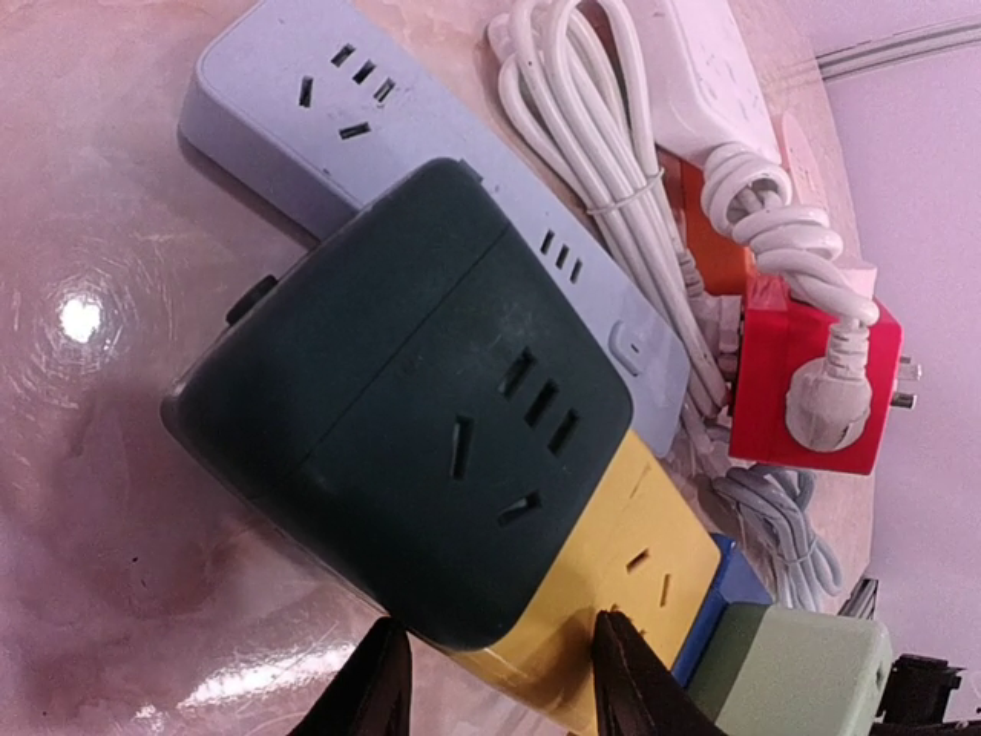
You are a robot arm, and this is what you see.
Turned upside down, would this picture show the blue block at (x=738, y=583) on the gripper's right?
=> no
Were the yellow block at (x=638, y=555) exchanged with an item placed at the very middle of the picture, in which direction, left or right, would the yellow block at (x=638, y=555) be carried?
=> left
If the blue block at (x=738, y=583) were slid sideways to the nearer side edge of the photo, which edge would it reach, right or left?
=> right
